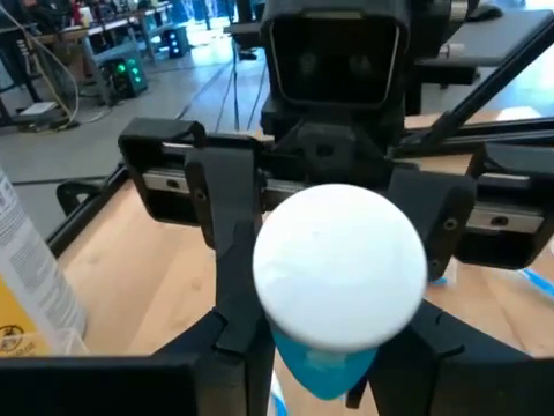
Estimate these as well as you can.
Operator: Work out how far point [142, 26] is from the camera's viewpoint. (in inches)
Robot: About 194.7 in.
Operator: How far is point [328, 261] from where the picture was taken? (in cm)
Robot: Roughly 5.0 cm.
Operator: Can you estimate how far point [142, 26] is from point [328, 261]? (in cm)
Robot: Roughly 574.4 cm.
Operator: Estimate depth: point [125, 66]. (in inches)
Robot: It's 170.6 in away.
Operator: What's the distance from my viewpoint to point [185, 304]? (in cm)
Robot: It's about 37.1 cm away.
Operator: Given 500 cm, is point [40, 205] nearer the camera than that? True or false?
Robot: true
